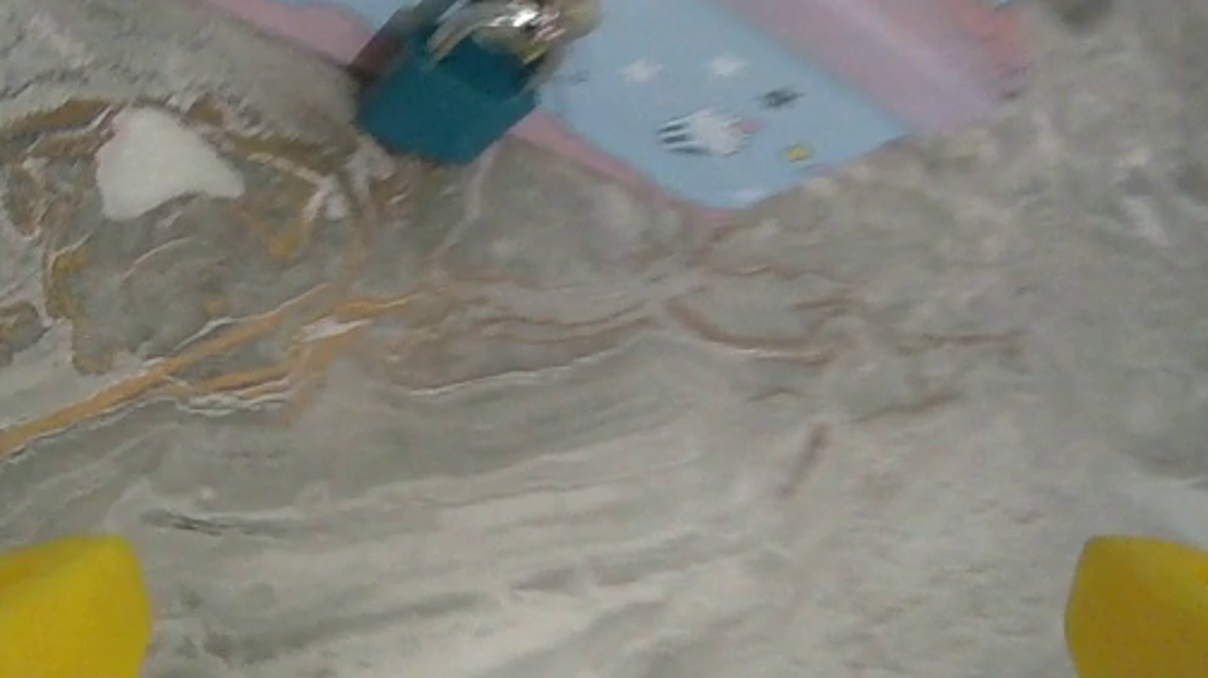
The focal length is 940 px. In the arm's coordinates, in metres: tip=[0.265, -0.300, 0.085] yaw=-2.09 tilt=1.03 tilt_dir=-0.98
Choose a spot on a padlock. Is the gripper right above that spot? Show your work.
Padlock: pixel (449, 92)
Going straight down, the gripper lands at: (335, 617)
Gap right in the picture ≈ -0.001 m
Gap up in the picture ≈ 0.081 m
Picture right, in the arm's axes = (cos(yaw), sin(yaw)) = (cos(-2.09), sin(-2.09)) = (-0.496, -0.868)
Picture up, in the arm's axes = (-sin(yaw), cos(yaw)) = (0.868, -0.496)
Move = gap right * picture right + gap up * picture up = -0.001 * (-0.496, -0.868) + 0.081 * (0.868, -0.496) = (0.071, -0.039) m
New position = tip + move = (0.265, -0.300) + (0.071, -0.039) = (0.336, -0.339) m
Distance to move = sqrt(0.071^2 + (-0.039)^2) = 0.081 m
Lined up (within 0.02 m)? 0.081 >= 0.02, so no
